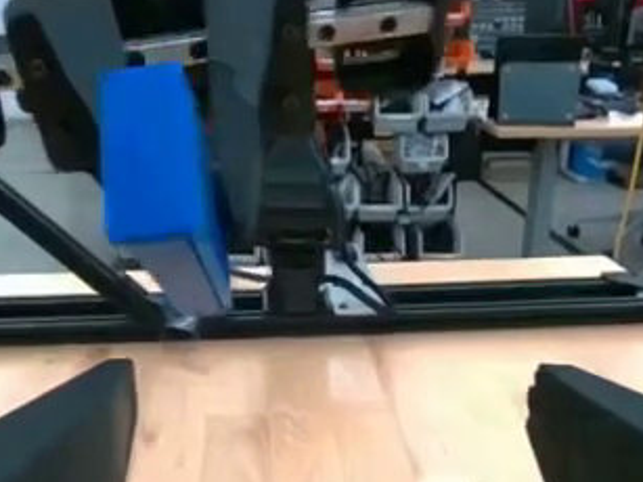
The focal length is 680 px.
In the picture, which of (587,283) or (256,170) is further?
(587,283)

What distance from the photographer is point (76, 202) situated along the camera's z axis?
3.416 meters

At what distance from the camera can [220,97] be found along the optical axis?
0.172 m

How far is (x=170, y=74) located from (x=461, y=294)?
587 mm

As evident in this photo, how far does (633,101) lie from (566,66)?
0.463 m

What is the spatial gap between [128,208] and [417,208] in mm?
2165

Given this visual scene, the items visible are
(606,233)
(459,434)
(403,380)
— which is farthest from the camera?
(606,233)

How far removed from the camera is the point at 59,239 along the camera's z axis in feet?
1.882

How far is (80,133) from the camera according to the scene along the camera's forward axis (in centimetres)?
19.3

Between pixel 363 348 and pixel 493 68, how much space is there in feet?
5.469

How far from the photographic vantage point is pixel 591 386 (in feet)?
0.310

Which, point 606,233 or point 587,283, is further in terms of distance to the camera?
point 606,233

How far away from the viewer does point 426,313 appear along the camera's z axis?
636mm

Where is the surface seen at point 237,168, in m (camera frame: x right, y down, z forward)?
(-0.020, -0.017, 0.162)

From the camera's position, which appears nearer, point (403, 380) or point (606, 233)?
point (403, 380)

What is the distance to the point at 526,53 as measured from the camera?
6.735 feet

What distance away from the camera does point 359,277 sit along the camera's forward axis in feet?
2.205

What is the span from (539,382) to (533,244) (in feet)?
8.524

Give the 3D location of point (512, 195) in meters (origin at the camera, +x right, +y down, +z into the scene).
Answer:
(0.995, -0.233, 3.676)

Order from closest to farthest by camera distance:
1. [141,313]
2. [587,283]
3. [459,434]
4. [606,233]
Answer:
1. [459,434]
2. [141,313]
3. [587,283]
4. [606,233]

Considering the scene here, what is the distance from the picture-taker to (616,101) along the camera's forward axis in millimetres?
2380

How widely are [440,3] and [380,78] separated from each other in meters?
0.032

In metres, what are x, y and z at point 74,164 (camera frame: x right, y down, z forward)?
(-0.076, -0.023, 0.202)
